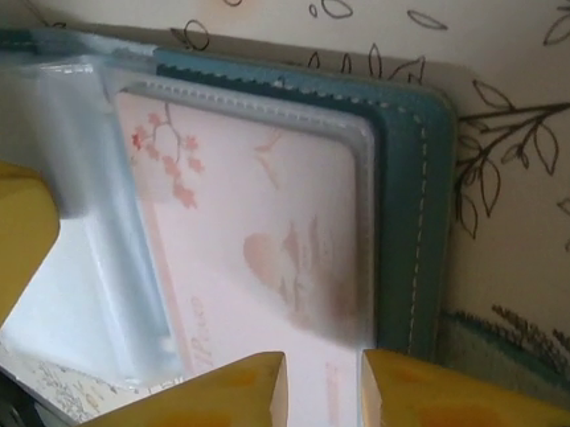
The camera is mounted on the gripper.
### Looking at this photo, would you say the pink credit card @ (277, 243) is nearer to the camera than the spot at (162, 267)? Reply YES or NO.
YES

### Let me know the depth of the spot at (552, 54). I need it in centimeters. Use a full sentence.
Measured from the camera, the spot at (552, 54) is 6 cm away.

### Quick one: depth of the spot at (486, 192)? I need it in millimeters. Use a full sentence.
Relative to the camera, the spot at (486, 192) sits at a depth of 73 mm.

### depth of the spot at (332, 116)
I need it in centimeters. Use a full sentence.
Along the camera's viewing axis, the spot at (332, 116) is 8 cm out.

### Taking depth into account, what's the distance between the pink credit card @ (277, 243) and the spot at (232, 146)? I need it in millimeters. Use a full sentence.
The distance from the pink credit card @ (277, 243) to the spot at (232, 146) is 19 mm.

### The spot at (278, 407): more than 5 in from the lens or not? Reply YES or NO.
NO

